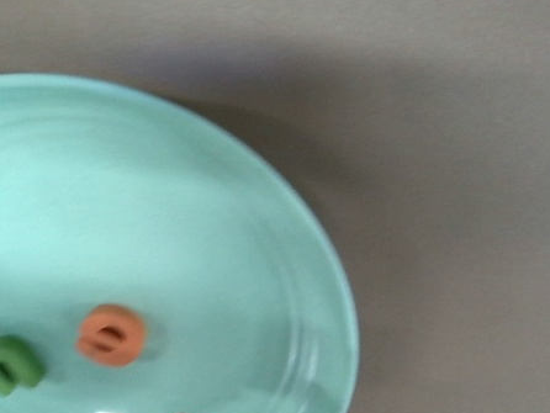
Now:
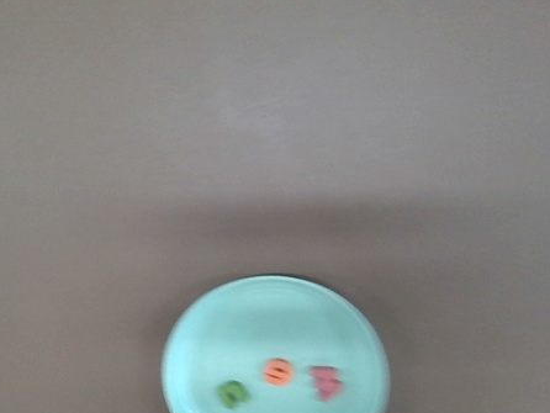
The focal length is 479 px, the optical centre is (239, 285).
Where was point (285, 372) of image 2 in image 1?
[131, 340]
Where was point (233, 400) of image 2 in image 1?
[8, 380]
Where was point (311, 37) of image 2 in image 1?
out of view
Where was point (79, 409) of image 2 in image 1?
out of view
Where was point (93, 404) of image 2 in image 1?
out of view
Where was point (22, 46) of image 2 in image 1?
out of view
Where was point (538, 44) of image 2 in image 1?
out of view
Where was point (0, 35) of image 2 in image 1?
out of view
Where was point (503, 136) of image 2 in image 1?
out of view
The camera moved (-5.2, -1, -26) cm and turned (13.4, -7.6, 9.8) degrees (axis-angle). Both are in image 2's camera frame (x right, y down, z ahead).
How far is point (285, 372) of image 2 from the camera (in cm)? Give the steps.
Same point in image 1: (131, 340)
Lens distortion: small
Without the rotation = (131, 340) rotated by (-13.4, 7.6, -9.8) degrees = (213, 469)
Disparity in y = 469 - 372 = 97 px
Pixels from centre = 469 - 285 = 184 px
Depth = (focal length * move down - pixels from centre * move ahead) / disparity = (479 * (-1) - 184 * (-26)) / 97 = (-479 - (-4784)) / 97 = 4305 / 97 = 44.4 cm
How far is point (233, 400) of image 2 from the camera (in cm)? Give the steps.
Same point in image 1: (8, 380)
Lens distortion: small
Without the rotation = (8, 380) rotated by (-13.4, 7.6, -9.8) degrees = (95, 531)
Disparity in x = 95 - 233 = -138 px
Pixels from centre = 95 - 239 = -144 px
Depth = (focal length * move right - pixels from centre * move ahead) / disparity = (479 * (-5.2) - (-144) * (-26)) / (-138) = (-2490.8 - 3744) / (-138) = -6234.8 / (-138) = 45.2 cm
